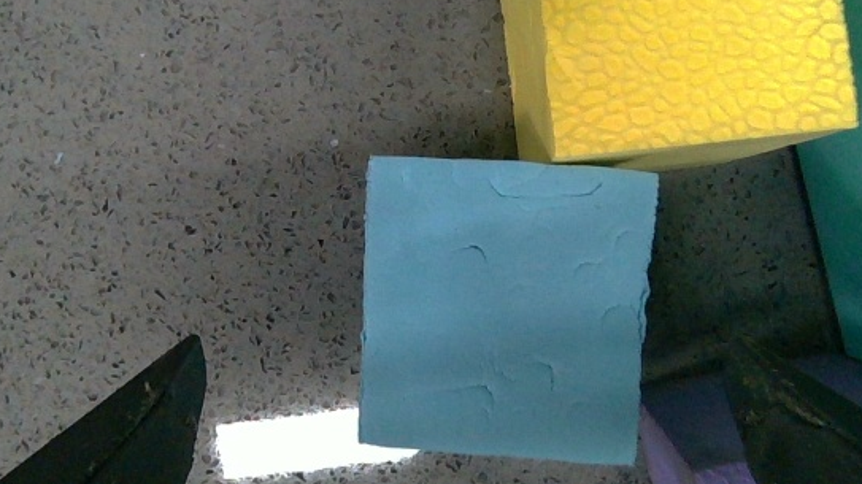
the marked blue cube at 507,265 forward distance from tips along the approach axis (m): 0.019
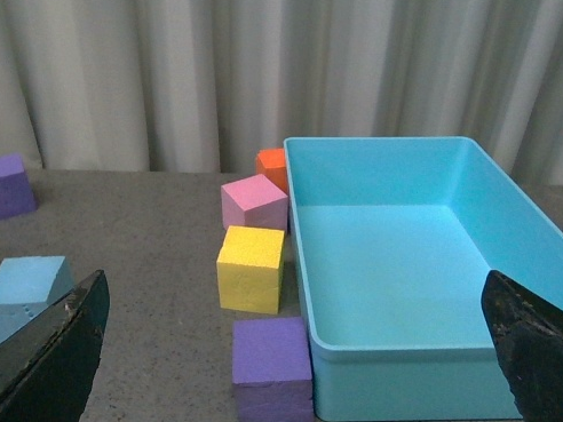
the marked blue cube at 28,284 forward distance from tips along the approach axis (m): 0.234
